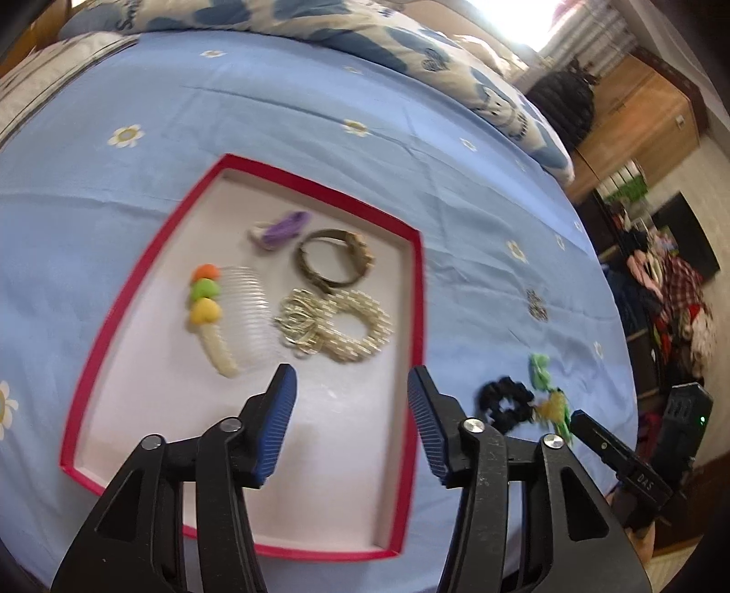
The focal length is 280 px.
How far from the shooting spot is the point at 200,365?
0.527 feet

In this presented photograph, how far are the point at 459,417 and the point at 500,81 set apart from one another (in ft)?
4.016

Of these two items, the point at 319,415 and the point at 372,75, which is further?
the point at 372,75

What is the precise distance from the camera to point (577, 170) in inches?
58.39

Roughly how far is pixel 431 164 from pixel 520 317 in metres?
0.272

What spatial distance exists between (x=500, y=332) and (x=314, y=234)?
242 mm

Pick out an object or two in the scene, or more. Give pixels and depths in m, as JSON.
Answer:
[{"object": "red-rimmed tray", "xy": [419, 292], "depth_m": 0.242}]

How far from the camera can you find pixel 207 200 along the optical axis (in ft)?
0.714

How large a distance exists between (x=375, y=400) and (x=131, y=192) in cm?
28.1

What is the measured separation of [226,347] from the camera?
172 millimetres

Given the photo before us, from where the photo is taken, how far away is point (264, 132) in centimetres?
28.6

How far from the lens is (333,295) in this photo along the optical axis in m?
0.218

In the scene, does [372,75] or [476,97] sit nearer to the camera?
[372,75]

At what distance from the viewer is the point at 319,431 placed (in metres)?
0.174

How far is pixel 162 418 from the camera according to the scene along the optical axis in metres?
0.133

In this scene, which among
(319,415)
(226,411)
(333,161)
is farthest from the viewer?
(333,161)

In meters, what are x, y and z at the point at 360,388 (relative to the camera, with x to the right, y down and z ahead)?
(0.006, 0.065, 0.201)

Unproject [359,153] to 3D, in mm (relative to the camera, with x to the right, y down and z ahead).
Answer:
(10, -194, 338)
